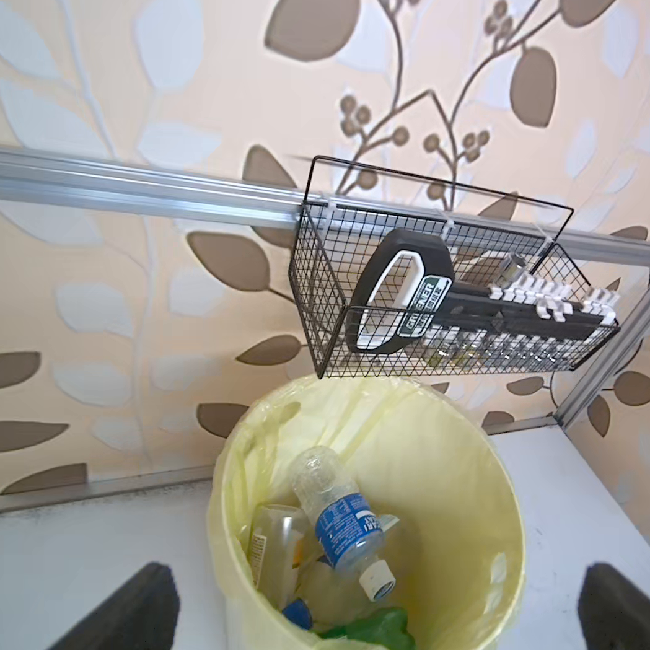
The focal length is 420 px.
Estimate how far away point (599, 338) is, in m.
0.491
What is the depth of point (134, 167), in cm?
37.1
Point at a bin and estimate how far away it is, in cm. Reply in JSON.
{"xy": [496, 494], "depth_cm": 40.3}
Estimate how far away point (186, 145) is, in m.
0.376
